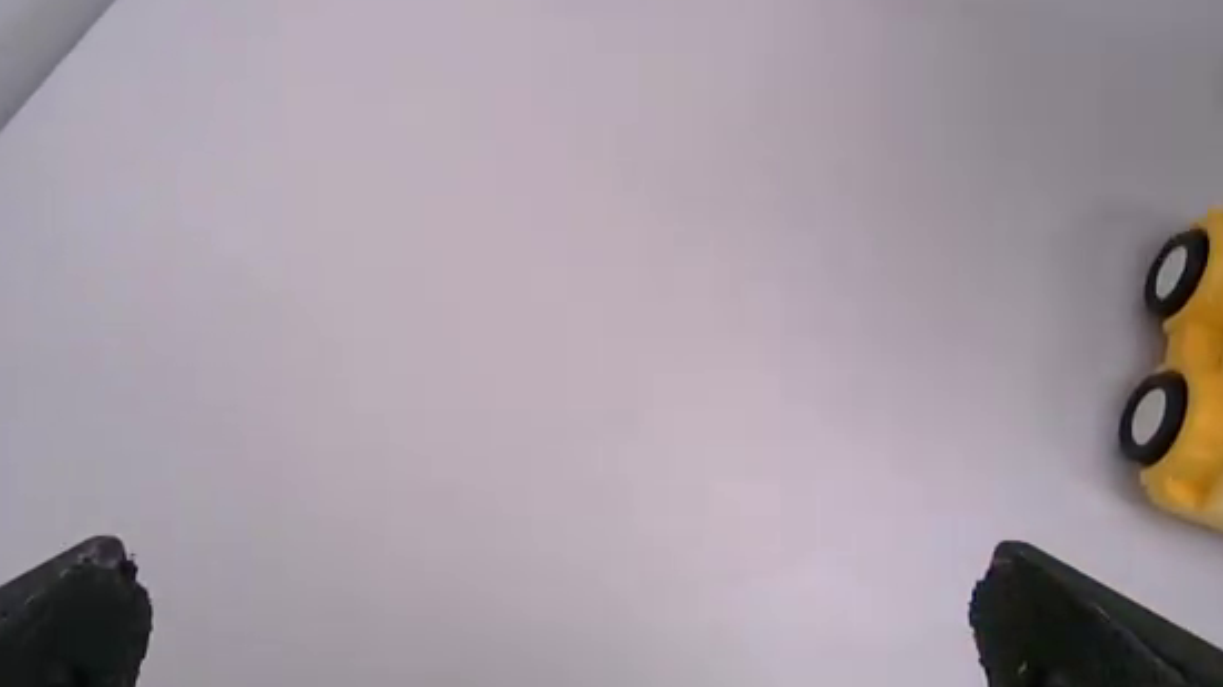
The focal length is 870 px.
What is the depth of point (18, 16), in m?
0.349
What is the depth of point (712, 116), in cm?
31.1
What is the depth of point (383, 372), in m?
0.282
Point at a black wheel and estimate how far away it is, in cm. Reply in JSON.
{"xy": [1150, 421], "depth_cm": 24.7}
